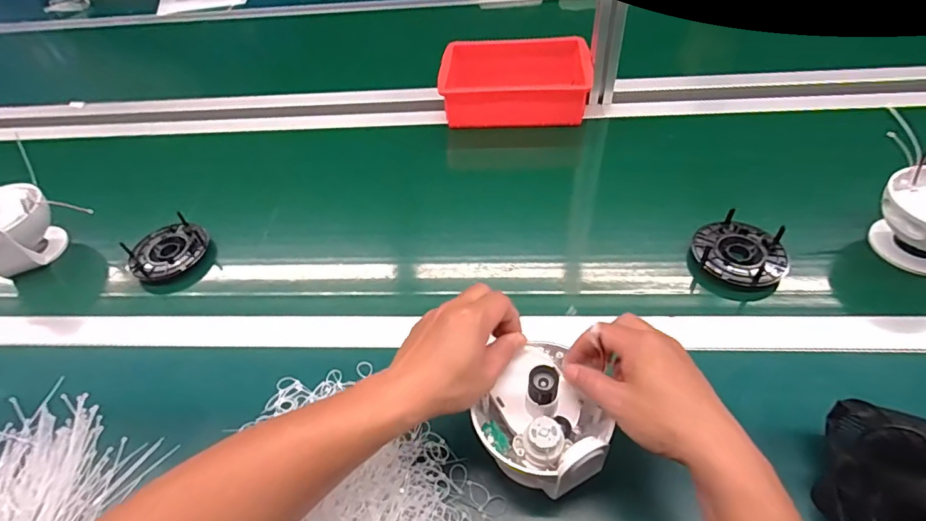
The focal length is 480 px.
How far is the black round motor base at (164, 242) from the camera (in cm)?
66.1
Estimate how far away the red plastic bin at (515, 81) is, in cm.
81.9
